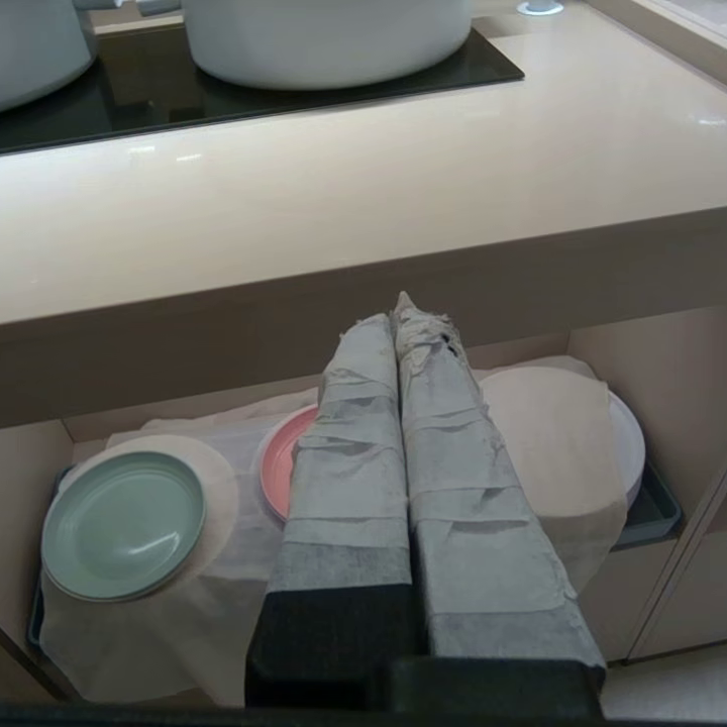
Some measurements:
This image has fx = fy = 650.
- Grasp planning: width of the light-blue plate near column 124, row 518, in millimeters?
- 189 mm
